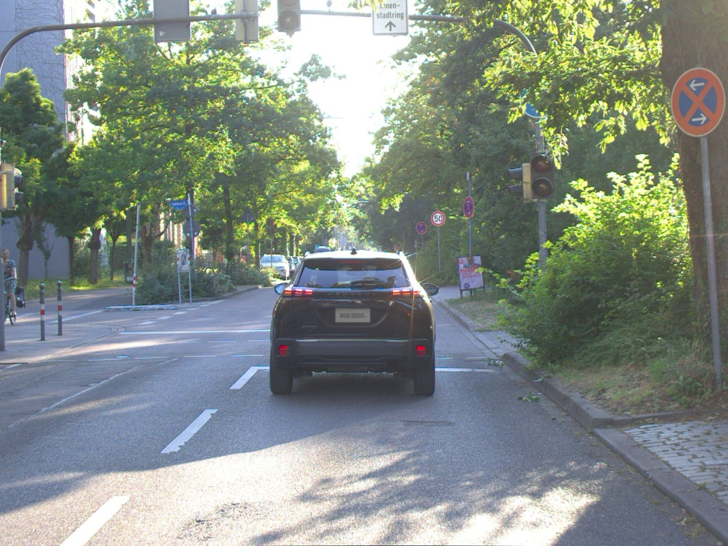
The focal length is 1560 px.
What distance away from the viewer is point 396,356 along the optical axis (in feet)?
51.2

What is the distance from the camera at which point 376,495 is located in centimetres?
1009

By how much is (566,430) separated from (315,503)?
4.80 meters

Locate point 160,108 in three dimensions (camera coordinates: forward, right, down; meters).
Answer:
(53.13, -6.92, -5.55)

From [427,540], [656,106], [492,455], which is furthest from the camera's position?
[656,106]

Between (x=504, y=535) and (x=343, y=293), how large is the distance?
7.27 meters

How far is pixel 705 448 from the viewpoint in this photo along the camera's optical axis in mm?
11890

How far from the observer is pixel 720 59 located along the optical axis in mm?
13606

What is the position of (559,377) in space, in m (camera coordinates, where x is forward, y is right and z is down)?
(17.82, 2.23, 1.19)

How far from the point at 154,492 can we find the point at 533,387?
9.16 meters

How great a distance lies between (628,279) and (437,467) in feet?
23.3

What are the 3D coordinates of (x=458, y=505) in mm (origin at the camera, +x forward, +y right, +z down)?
(9714, 591, 1442)

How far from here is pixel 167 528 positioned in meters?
8.80

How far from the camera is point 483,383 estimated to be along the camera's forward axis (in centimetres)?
1911

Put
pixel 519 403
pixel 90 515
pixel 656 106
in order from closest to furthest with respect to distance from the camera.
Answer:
pixel 90 515, pixel 656 106, pixel 519 403

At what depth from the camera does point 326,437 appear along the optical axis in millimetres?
13191

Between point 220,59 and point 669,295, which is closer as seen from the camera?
point 669,295

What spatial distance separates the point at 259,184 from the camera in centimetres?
7354

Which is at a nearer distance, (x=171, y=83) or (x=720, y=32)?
(x=720, y=32)

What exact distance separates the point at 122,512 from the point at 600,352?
32.3 feet

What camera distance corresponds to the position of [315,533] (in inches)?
339

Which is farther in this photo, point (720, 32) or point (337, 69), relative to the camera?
point (337, 69)

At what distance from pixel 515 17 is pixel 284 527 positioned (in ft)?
22.2
